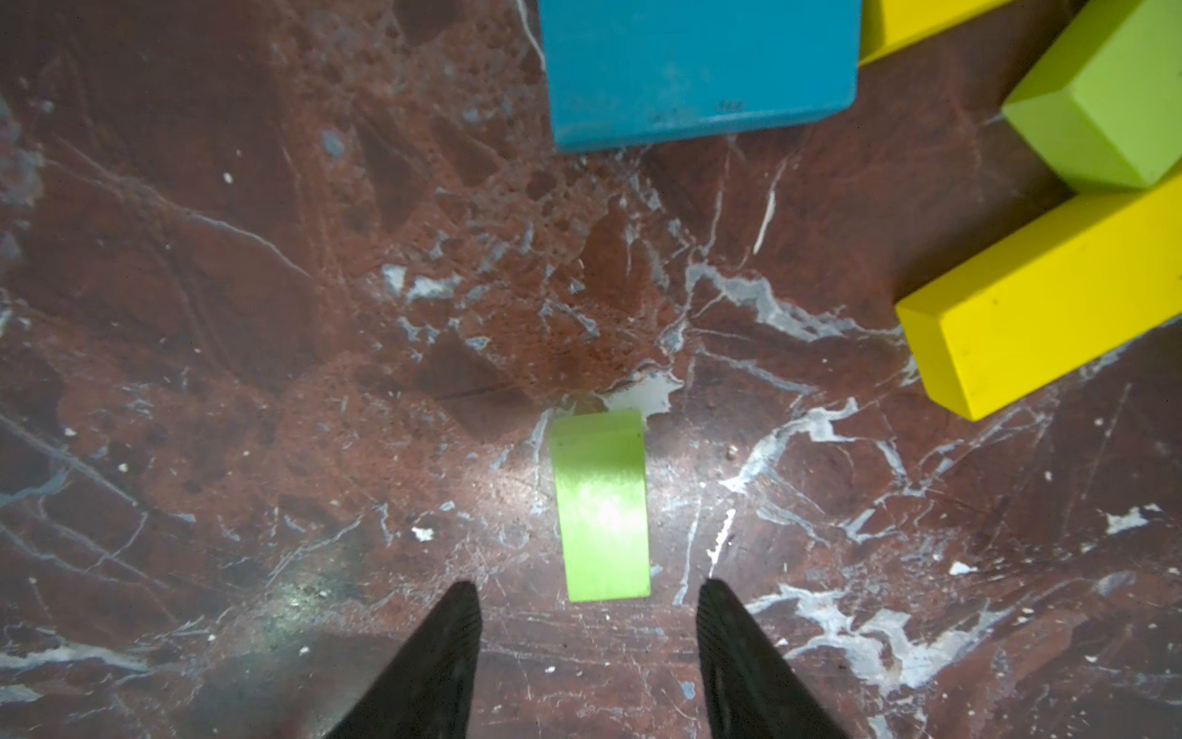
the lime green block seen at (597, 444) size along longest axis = 5.1 centimeters.
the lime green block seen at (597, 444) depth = 10.6 centimeters.
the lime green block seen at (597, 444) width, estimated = 2.3 centimeters.
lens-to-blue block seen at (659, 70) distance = 8.0 centimeters.
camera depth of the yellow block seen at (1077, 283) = 9.2 centimeters.
